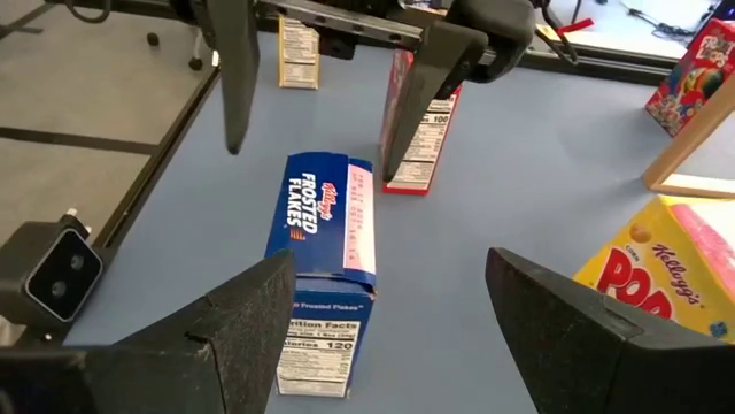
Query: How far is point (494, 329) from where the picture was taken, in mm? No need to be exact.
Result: Around 265mm
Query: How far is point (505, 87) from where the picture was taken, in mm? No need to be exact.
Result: Around 512mm
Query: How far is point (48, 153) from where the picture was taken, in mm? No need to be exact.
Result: Around 1378mm
